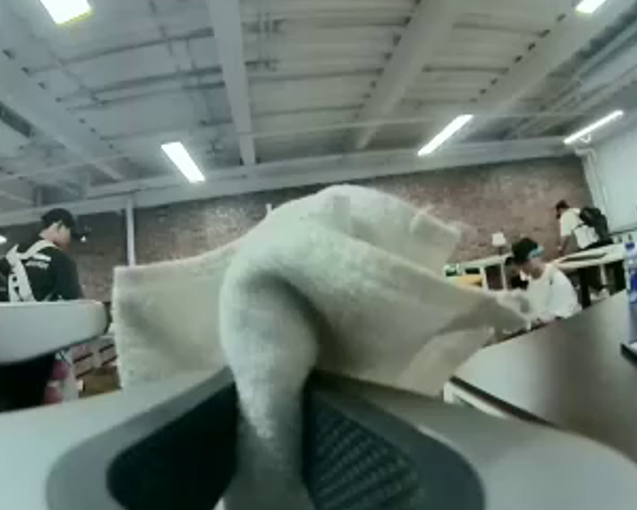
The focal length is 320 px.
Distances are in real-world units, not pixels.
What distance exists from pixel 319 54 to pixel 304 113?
1.084m

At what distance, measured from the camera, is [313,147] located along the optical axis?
435.5 centimetres

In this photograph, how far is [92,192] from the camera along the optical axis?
3.788 metres

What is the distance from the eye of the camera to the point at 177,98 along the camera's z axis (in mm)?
2669

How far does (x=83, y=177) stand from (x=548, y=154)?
25.594 feet

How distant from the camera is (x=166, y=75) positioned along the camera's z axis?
227.2cm

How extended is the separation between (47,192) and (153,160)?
1.910m

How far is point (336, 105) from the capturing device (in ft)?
11.368

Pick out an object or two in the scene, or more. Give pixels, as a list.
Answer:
- cloth (289, 300)

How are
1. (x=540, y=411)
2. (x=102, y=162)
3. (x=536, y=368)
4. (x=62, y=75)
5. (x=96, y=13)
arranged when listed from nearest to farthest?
(x=540, y=411)
(x=536, y=368)
(x=96, y=13)
(x=62, y=75)
(x=102, y=162)

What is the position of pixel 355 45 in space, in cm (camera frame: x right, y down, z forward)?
(36.9, -179.1, 242.6)

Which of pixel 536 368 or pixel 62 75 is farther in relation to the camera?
pixel 62 75

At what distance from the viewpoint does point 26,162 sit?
3.016 metres

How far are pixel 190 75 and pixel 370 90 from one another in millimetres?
1945

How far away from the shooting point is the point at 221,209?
438.8 cm

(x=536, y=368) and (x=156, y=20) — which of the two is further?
(x=156, y=20)

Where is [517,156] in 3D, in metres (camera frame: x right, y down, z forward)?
(3.496, -1.598, 5.051)

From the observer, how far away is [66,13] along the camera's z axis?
36.24 inches
